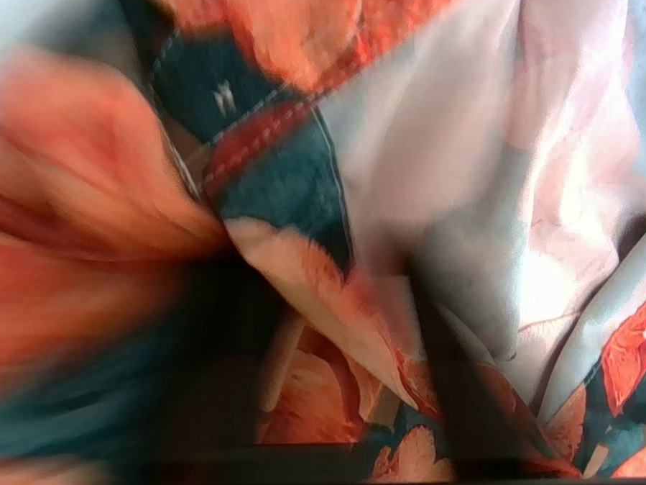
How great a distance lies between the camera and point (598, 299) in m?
0.184

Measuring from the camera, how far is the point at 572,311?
17.8 cm

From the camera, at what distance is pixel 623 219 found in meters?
0.182

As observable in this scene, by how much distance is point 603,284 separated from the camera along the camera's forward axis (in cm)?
18.5
